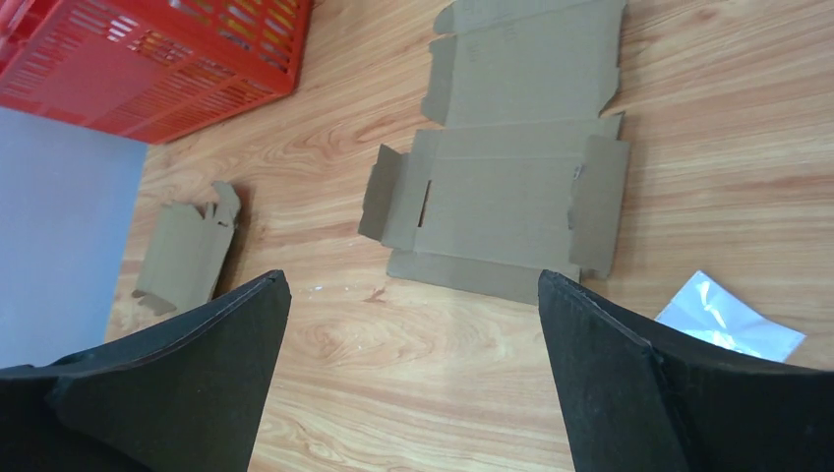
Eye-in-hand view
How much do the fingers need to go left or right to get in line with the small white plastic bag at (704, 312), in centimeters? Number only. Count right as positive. +15.6
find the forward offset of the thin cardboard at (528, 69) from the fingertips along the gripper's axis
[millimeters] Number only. 206
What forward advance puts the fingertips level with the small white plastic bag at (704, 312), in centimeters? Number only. 2.6
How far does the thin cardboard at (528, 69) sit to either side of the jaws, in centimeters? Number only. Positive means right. +8.9
